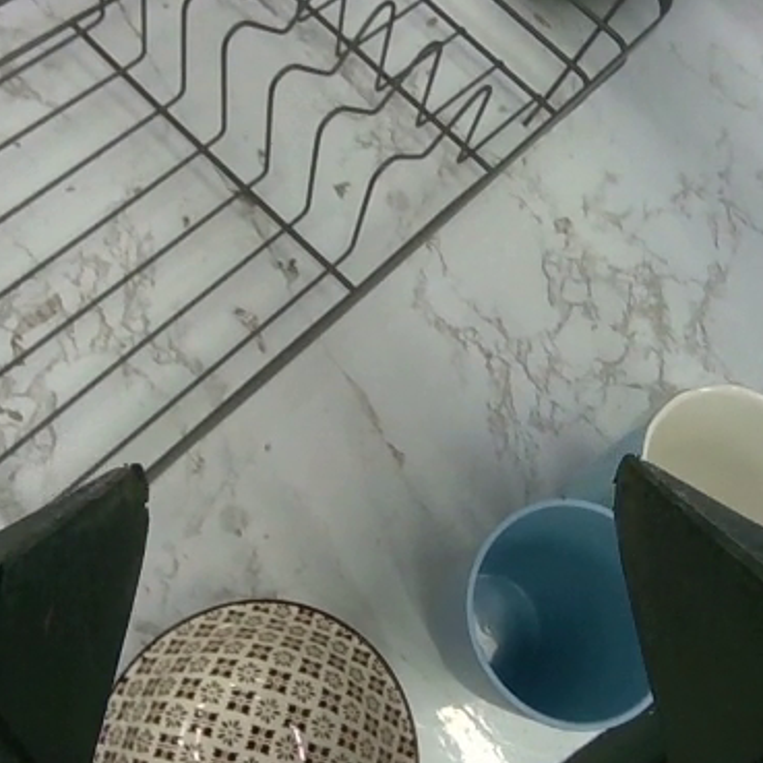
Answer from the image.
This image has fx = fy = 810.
Query: Which way, and how far, should the hand shift sideways to be centered on the light-blue mug located at <739, 464> (mm)? Return JSON. Use signs: + is right.
Result: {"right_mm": 150}
Query: How much more must the gripper move forward for its fingers to be level with the bowl located at <253, 743> (mm)? Return JSON.
Result: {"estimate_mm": 16}
Query: Operator check: the blue cup located at <553, 619> left or right of TCP? Return JSON.
Result: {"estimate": "right"}
Query: You're trying to reach the bowl located at <253, 743>. Move left or right? Return JSON.
Result: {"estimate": "left"}
Query: fingertips to the blue cup located at <553, 619>, forward component along the gripper's axis only (mm)? Return JSON.
Result: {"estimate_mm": 67}
